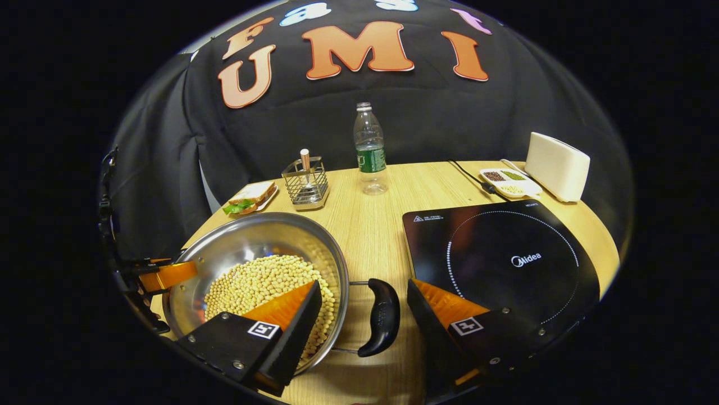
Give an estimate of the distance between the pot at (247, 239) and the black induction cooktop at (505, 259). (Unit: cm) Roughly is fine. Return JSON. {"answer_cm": 36}
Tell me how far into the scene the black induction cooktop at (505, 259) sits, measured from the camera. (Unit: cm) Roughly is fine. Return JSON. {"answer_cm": 14}
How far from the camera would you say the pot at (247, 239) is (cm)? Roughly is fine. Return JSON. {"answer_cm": 24}
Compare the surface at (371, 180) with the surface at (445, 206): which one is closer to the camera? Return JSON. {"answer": "surface at (445, 206)"}
